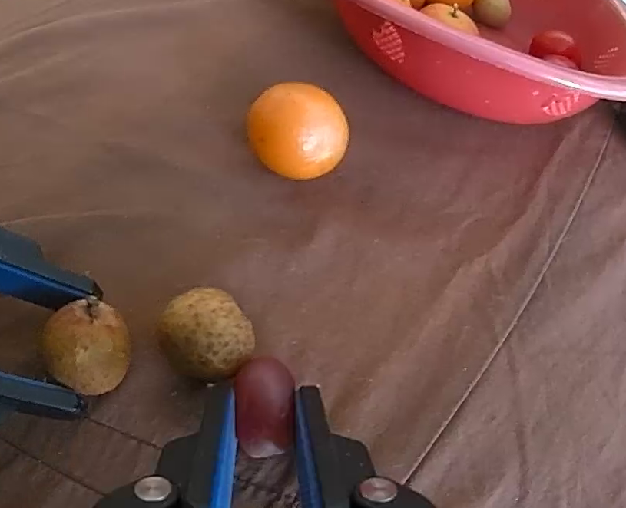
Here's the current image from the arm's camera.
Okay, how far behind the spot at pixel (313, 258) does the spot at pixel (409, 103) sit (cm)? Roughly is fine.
roughly 5cm
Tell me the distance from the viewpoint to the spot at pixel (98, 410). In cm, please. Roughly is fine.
roughly 12cm
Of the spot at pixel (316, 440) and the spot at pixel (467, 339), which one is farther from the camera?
the spot at pixel (467, 339)
